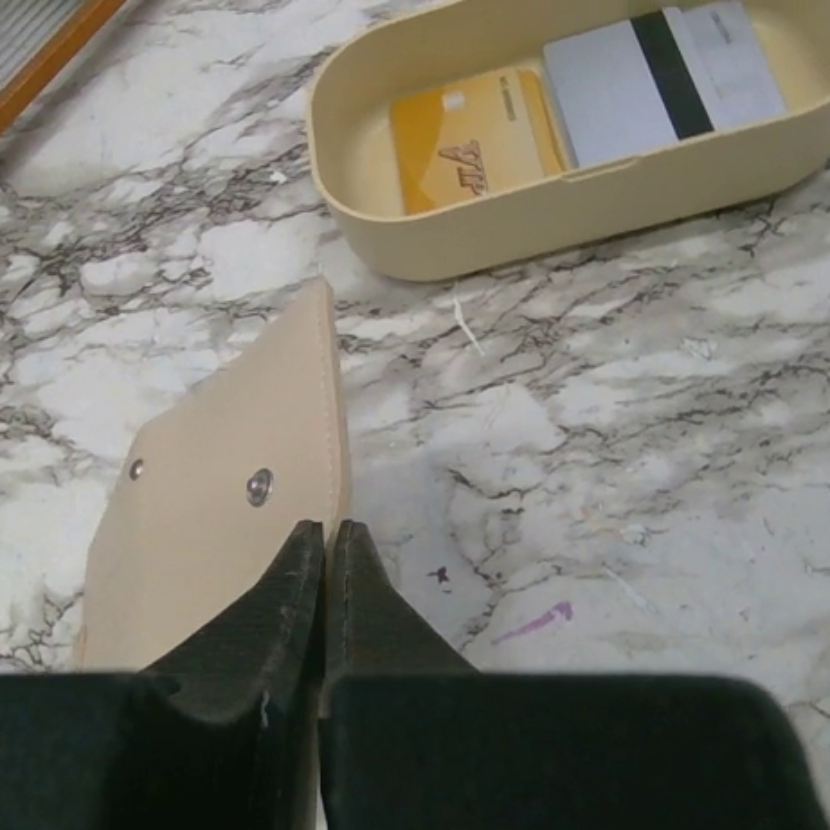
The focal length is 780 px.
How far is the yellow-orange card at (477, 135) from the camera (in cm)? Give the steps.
Physical size: about 6.0 cm
Endpoints: (398, 156), (548, 118)
Size in the image = sqrt((548 - 398)^2 + (156 - 118)^2) = 155 px
Distance = focal length * physical size / size in the image = 780 * 6.0 / 155 = 30.2 cm
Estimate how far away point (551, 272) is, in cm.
28.7
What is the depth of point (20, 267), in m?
0.366
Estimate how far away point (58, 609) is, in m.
0.286
